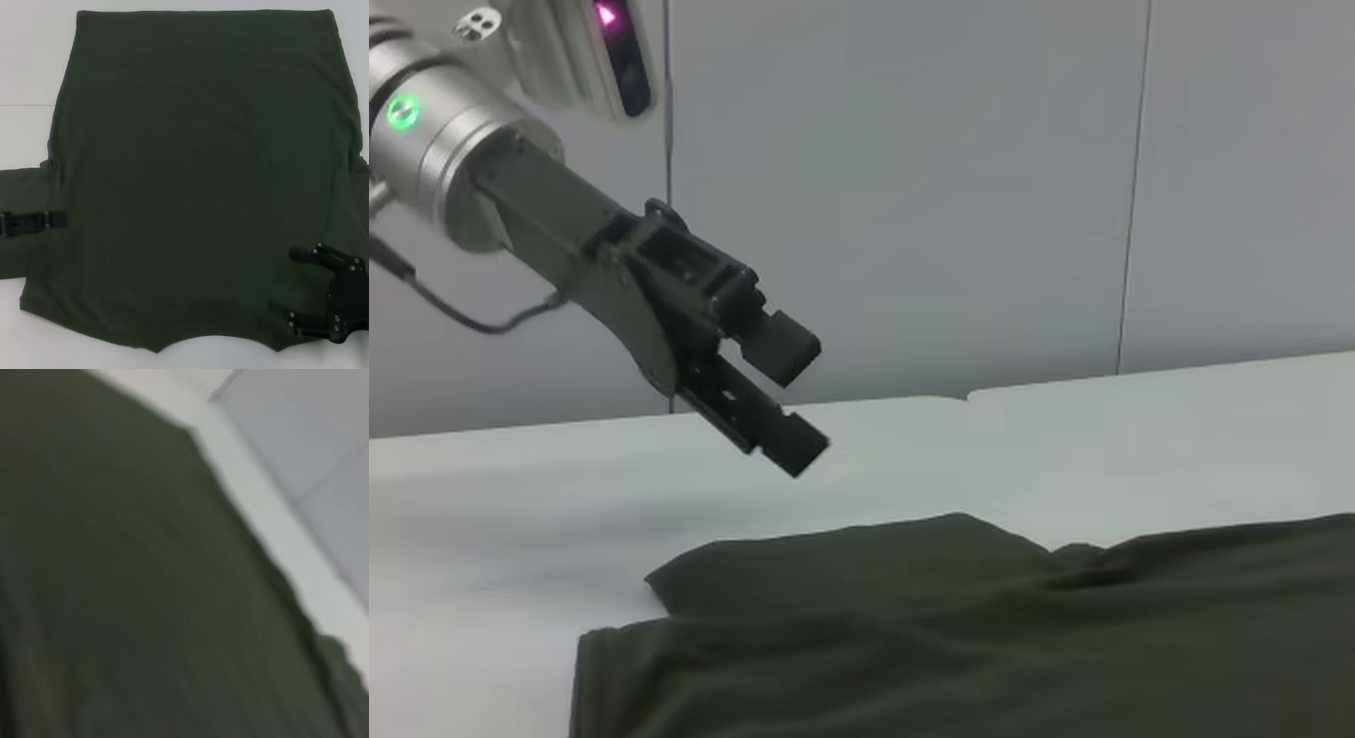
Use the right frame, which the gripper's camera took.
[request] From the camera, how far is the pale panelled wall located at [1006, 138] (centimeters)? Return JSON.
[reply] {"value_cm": 96.7}
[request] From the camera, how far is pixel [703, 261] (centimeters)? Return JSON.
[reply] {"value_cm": 48.4}
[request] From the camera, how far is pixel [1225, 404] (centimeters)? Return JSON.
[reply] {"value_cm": 91.8}
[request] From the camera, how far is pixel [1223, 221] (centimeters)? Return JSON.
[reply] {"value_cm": 106.4}
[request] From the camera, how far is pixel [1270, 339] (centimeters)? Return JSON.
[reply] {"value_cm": 111.4}
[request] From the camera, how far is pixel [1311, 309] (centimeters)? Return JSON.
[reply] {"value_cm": 112.4}
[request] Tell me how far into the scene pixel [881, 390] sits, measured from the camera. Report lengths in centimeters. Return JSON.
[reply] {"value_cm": 97.0}
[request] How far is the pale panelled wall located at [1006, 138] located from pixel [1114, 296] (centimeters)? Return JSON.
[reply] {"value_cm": 17.1}
